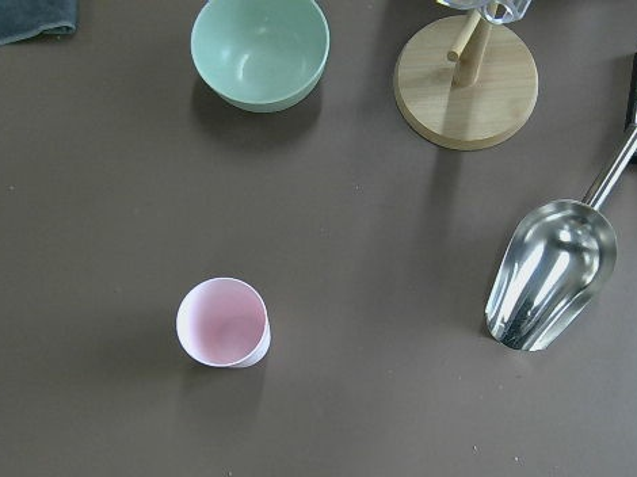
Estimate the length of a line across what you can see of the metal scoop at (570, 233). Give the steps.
Actual size ≈ 9.0 cm
Edge pixels: (529, 213), (616, 256)
Size in pixels = sqrt((616 - 529)^2 + (256 - 213)^2) = 97 px
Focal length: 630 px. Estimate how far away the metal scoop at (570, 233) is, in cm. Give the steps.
Depth = focal length * actual size / size in pixels = 630 * 9.0 / 97 = 58.5 cm
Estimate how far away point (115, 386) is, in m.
0.597
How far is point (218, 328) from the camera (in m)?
0.598
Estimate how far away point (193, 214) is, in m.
0.630
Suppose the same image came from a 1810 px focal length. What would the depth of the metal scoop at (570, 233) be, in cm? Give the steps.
Depth = focal length * actual size / size in pixels = 1810 * 9.0 / 97 = 167.9 cm
